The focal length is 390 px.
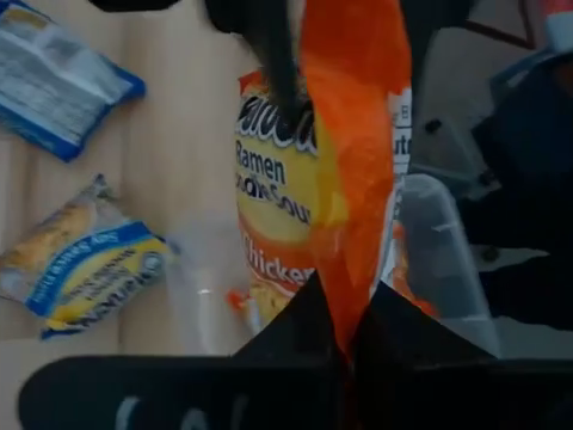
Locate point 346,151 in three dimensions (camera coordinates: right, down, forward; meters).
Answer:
(0.012, -0.013, 0.078)

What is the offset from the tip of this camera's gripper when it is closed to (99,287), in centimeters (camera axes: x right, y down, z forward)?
(-16.8, 3.9, 21.3)

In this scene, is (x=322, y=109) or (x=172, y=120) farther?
(x=172, y=120)

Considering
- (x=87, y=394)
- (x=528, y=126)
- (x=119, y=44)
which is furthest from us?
(x=528, y=126)

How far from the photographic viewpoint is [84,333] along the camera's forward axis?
0.353 m

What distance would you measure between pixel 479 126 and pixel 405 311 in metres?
1.328

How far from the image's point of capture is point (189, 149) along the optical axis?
1.416 feet

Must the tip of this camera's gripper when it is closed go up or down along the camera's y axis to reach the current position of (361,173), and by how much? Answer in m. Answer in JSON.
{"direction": "up", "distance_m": 0.029}

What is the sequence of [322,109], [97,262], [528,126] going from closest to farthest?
1. [322,109]
2. [97,262]
3. [528,126]

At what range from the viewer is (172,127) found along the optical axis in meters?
0.431

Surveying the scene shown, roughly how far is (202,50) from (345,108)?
1.445 feet

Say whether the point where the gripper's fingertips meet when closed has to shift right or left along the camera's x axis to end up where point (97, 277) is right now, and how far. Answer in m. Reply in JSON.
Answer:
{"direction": "left", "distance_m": 0.171}

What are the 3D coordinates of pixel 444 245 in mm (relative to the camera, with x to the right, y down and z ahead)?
(150, 29, 358)

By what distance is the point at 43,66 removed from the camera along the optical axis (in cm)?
37.1

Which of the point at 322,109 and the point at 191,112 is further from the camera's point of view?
the point at 191,112

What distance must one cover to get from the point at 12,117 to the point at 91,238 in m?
0.135

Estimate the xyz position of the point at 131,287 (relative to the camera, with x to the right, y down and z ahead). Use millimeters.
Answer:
(-131, 61, 334)

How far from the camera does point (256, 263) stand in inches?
5.23

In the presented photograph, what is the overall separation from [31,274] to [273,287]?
0.875 feet

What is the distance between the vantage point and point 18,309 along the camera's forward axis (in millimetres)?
341

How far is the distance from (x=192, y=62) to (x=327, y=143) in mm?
430

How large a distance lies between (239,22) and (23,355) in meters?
0.339

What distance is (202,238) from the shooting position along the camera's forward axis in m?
0.413

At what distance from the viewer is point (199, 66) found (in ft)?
1.513

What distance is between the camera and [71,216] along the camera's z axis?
0.339 meters

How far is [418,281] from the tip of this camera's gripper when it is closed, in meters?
0.318

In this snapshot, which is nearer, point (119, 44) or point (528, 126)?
point (119, 44)
